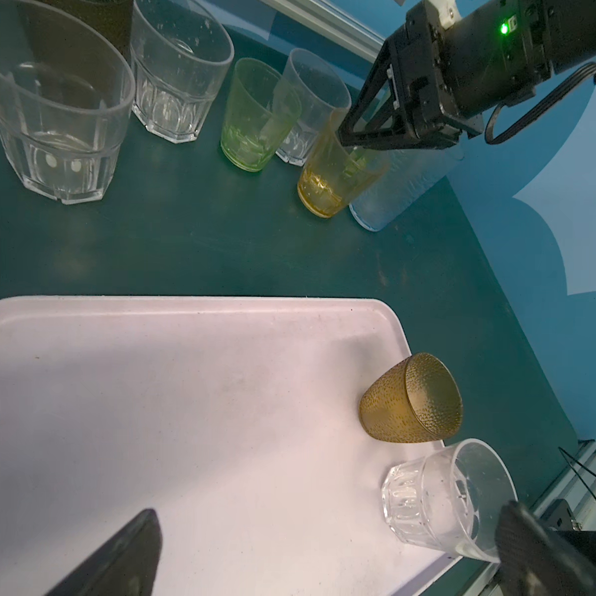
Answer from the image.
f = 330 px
### If arms enter from the left and right edges of the photo and the nearer arm always does the grasp, should the right arm take the short brown dimpled plastic tumbler?
Yes.

### Suppose someone nudged the short brown dimpled plastic tumbler farther from the gripper. In the camera's view, would it shift left or right?
Right.

